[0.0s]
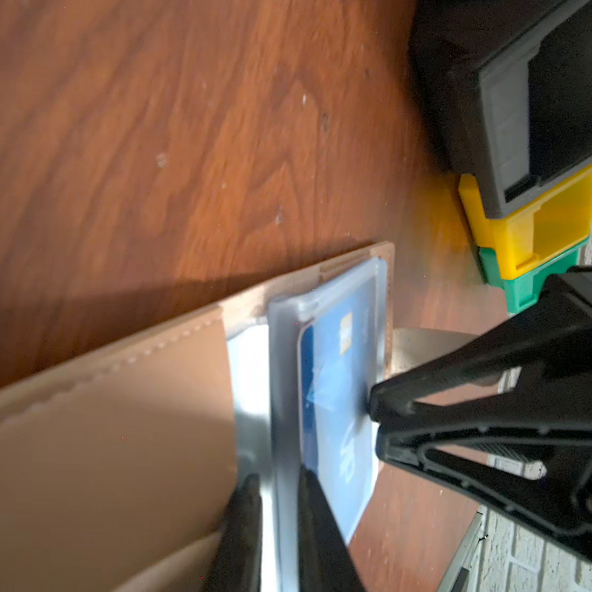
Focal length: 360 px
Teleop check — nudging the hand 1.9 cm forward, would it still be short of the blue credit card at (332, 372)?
Yes.

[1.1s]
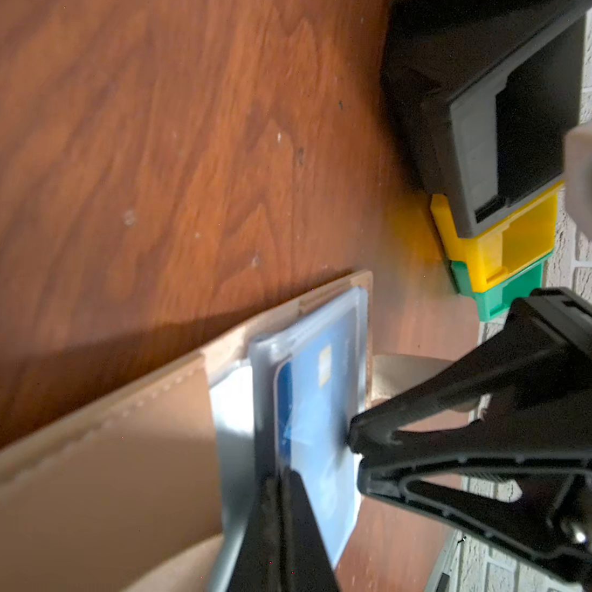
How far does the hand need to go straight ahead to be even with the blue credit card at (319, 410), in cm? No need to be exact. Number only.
3

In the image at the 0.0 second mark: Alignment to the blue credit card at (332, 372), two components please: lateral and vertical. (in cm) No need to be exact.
right: 2, then up: 1

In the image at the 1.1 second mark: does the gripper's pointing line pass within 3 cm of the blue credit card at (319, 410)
Yes.

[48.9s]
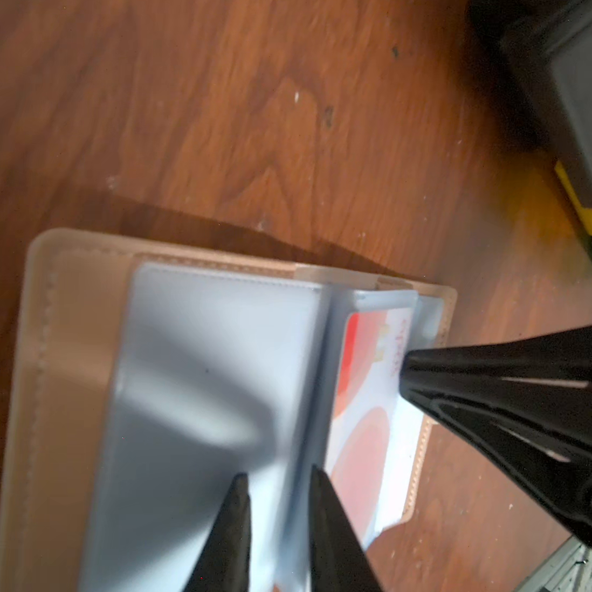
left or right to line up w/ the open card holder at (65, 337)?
left

